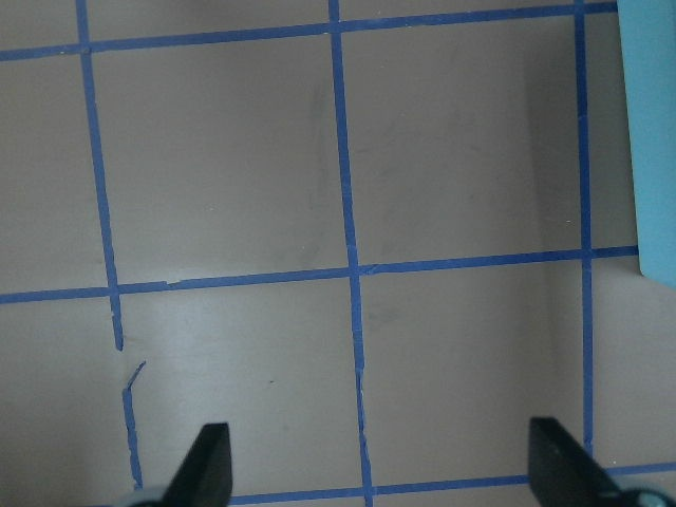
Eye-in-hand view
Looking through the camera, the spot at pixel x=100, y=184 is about 48.8 cm away.
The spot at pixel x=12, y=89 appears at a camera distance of 47.6 cm.
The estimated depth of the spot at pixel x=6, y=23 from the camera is 46.8 cm.
